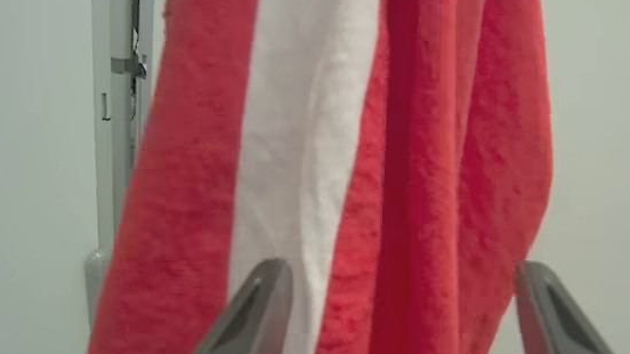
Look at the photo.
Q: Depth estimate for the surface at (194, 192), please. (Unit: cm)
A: 12.8
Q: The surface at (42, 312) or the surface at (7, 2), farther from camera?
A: surface at (42, 312)
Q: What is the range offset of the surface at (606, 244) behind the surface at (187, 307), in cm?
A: 46.4
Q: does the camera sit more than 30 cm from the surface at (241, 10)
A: No.
